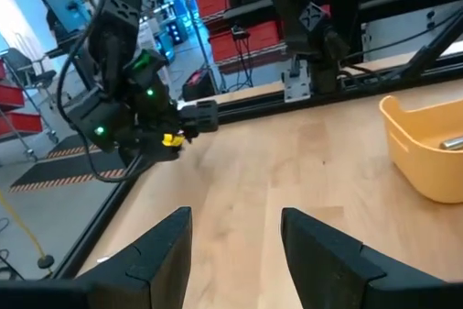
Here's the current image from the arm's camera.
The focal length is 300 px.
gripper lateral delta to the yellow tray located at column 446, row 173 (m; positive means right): +0.21
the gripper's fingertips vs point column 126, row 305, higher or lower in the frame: higher
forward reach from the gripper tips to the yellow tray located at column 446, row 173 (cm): 17
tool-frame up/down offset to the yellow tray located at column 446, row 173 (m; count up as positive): -0.05
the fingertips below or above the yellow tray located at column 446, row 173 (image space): below
